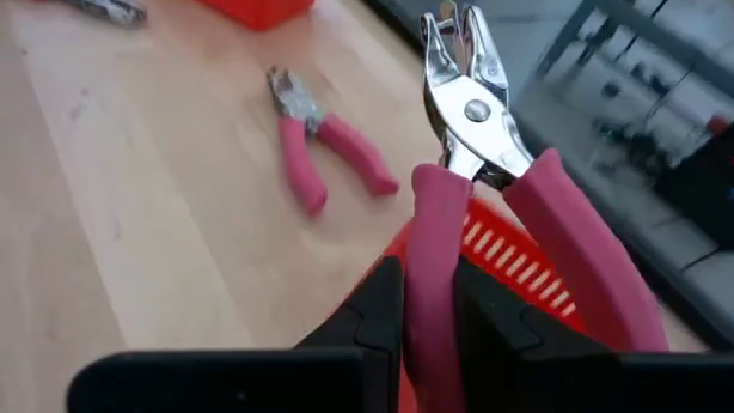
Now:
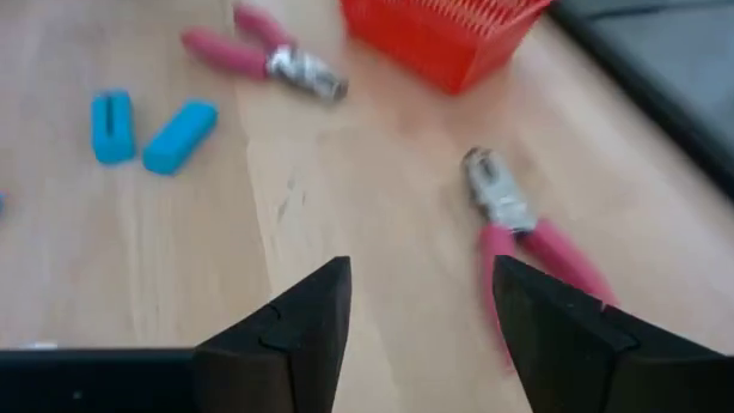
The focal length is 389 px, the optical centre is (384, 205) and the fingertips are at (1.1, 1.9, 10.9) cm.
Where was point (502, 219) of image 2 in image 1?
[293, 113]
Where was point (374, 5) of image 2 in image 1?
out of view
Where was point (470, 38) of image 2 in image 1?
out of view
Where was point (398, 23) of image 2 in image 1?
out of view
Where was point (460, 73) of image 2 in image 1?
[261, 10]
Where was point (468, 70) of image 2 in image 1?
[268, 7]
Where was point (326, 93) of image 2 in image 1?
[122, 15]
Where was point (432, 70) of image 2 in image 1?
[234, 6]
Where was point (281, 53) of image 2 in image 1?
out of view
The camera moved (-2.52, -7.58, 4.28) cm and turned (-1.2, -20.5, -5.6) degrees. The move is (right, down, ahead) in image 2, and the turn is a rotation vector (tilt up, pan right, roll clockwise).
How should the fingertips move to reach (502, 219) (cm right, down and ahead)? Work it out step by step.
In image 1: (293, 113)
Lens distortion: small
With the camera's turn undone = (293, 113) rotated by (1.2, 20.5, 5.6) degrees = (443, 104)
Shift in y = 104 - 219 = -115 px
Pixels from centre = 104 - 205 = -101 px
Depth = (focal length · move down - pixels from centre · move ahead) / shift = (389 · (-7.58) - (-101) · 4.28) / (-115) = (-2948.62 - (-432.28)) / (-115) = -2516.34 / (-115) = 21.9 cm
Right of the camera = (x - centre x) · depth / focal length = (502 - 384) · 21.9 / 389 = 6.6 cm
Down from the camera = (y - centre y) · depth / focal length = (219 - 205) · 21.9 / 389 = 0.8 cm
Offset = (right, down, depth) - fingertips = (6.6, 0.8, 21.9) - (1.1, 1.9, 10.9) = (5.5, -1.1, 11.0) cm
Between the fingers? no
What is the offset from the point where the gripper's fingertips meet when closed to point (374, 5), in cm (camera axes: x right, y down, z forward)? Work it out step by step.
In image 1: out of view, so can't triangulate
Depth by eye ≈ 29.2 cm
Right of the camera = (x - centre x) · depth / focal length = (374 - 384) · 29.2 / 389 = -0.8 cm
Down from the camera = (y - centre y) · depth / focal length = (5 - 205) · 29.2 / 389 = -15.0 cm
Offset = (right, down, depth) - fingertips = (-0.8, -15.0, 29.2) - (1.1, 1.9, 10.9) = (-1.9, -16.9, 18.3) cm
Between the fingers? no
